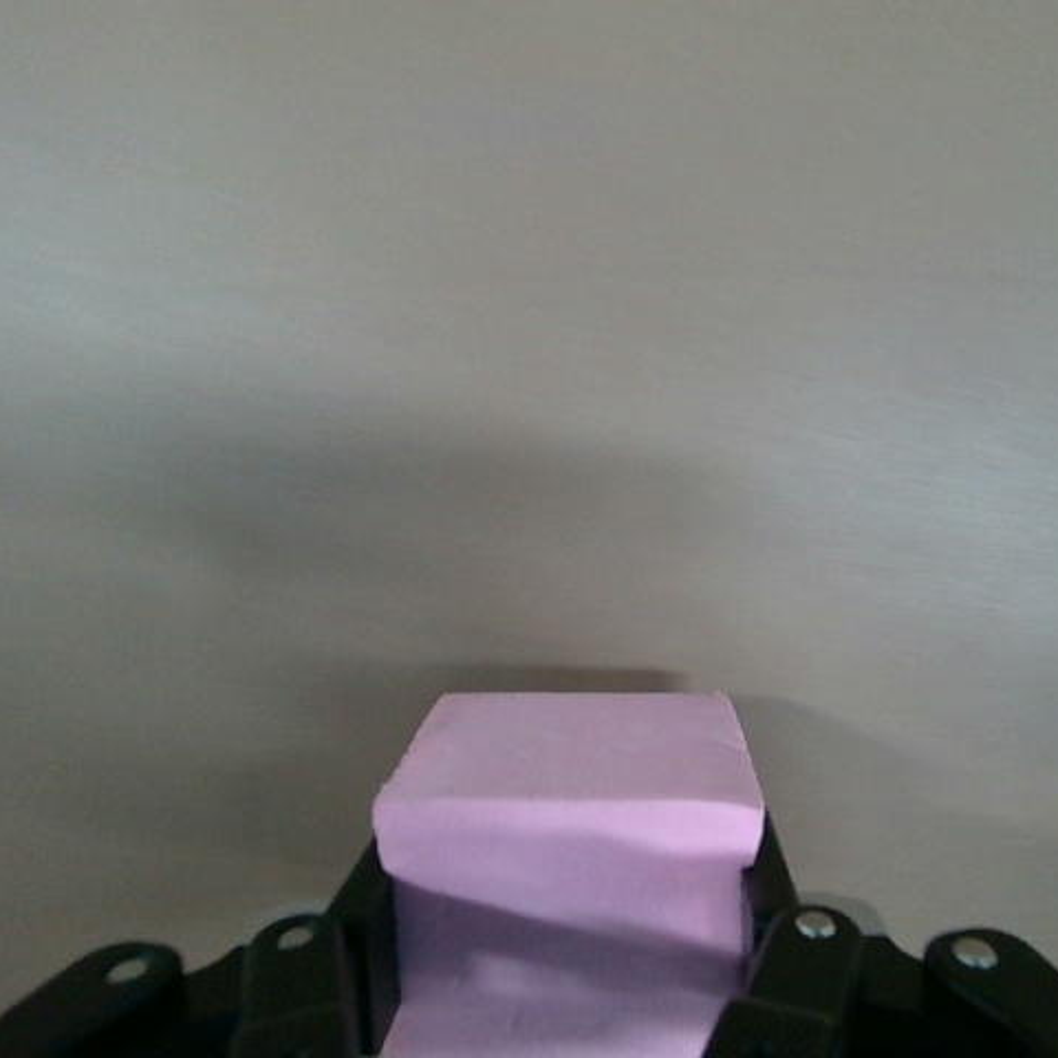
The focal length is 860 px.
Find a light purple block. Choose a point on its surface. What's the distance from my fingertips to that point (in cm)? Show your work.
Where the fingertips would meet: at (579, 843), depth: about 16.4 cm
Light purple block: at (569, 838), depth: about 13.1 cm
Forward = object depth - fingertip depth = 13.1 - 16.4 = -3.3 cm
Right of the fingertips: about 0.1 cm
Down from the fingertips: about -1.3 cm
Total distance = sqrt(forward^2 + right^2 + down^2) = sqrt((-3.3)^2 + 0.1^2 + (-1.3)^2) = 3.5 cm
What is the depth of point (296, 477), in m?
0.214
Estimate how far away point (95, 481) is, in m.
0.215
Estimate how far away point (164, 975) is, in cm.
10.4
